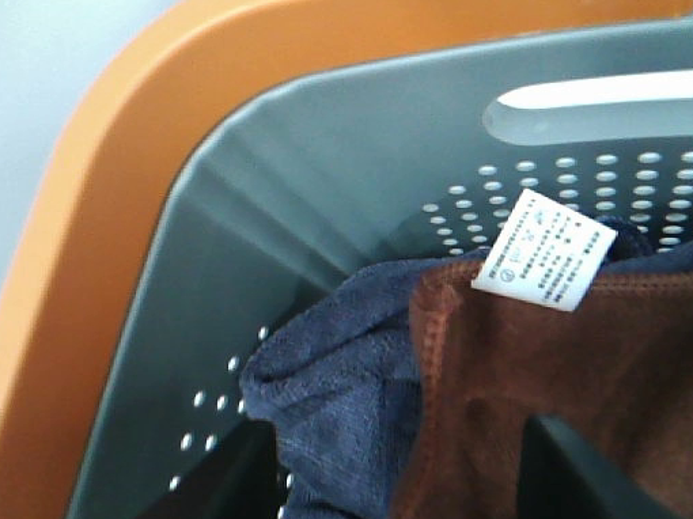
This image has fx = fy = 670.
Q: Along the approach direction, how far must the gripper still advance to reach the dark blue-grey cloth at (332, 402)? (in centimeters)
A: approx. 6.4 centimeters
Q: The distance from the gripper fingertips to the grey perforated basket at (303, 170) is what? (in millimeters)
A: approx. 81 millimeters
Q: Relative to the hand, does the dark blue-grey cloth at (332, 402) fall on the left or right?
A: left
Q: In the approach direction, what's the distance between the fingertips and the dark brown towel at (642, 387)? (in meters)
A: approx. 0.054 meters
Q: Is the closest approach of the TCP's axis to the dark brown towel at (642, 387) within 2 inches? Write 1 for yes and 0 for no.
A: 0
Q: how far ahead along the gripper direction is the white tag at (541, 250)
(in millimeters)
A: approx. 69 millimeters
